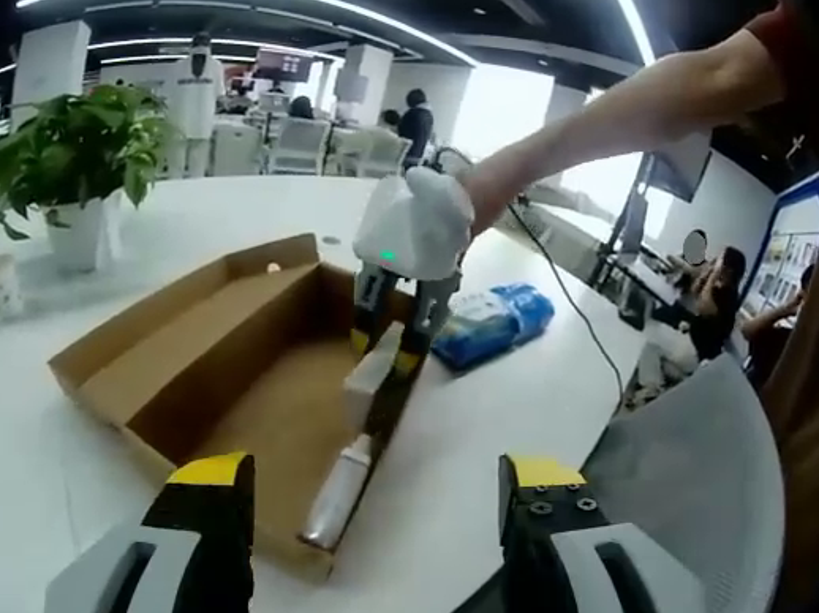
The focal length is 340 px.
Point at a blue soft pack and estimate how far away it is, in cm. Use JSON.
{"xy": [500, 319], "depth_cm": 43.6}
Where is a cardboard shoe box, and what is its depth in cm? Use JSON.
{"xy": [230, 361], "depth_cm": 27.2}
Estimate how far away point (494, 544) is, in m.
0.231
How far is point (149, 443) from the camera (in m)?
0.186
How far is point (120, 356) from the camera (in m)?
0.281
